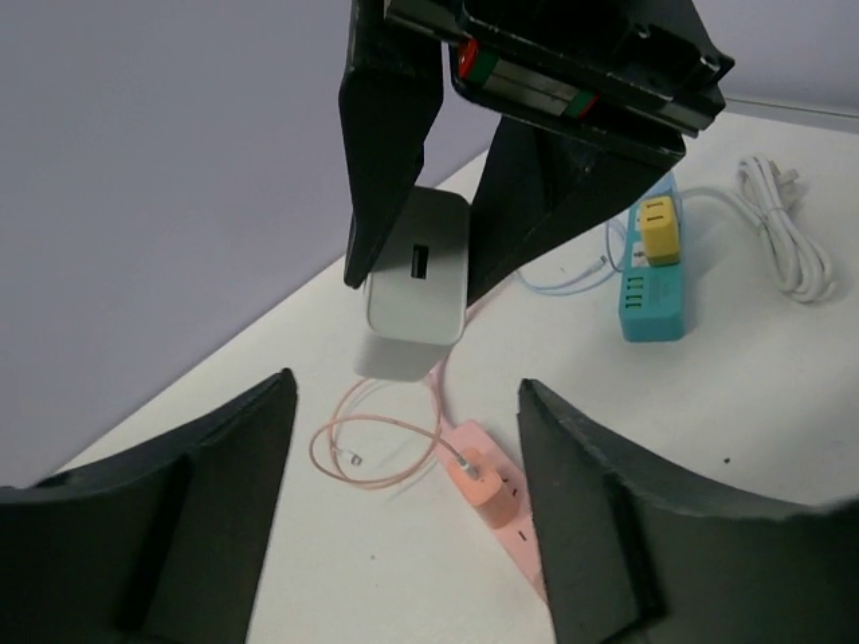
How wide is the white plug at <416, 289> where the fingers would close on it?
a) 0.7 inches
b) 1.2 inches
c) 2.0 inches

b

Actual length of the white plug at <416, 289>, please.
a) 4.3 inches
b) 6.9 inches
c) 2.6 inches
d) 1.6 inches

c

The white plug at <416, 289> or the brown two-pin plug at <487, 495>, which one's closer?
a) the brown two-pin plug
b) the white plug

b

